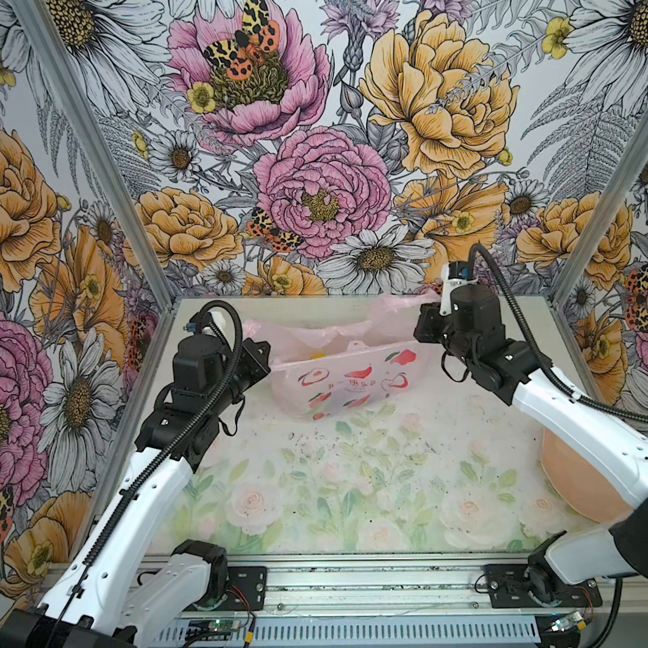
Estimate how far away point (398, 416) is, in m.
0.987
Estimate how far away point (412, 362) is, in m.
0.811
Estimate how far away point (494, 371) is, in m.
0.564
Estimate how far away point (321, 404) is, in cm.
89.2
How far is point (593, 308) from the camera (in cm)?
111.6
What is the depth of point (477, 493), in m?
0.875
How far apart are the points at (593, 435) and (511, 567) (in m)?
0.439
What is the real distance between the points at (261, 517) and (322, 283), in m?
0.672
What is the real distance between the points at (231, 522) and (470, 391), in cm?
62.9
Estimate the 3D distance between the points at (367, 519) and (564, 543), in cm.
36.2
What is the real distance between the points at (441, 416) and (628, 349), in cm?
47.5
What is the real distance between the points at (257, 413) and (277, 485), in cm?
18.0
